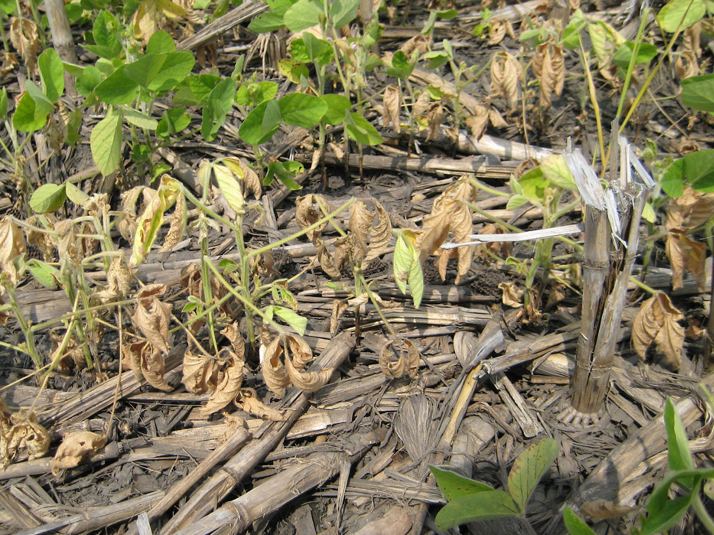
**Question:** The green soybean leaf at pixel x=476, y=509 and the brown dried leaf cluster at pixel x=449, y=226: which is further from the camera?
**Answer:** The brown dried leaf cluster.

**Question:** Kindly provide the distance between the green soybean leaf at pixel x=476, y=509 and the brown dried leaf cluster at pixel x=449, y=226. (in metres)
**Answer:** 0.221 m.

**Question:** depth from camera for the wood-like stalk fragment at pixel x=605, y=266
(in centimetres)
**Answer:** 52.2 cm.

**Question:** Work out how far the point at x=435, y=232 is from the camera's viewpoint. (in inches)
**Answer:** 23.3 in.

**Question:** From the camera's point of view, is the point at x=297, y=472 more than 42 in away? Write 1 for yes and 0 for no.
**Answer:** 0

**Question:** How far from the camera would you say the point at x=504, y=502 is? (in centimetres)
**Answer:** 45.6 cm.

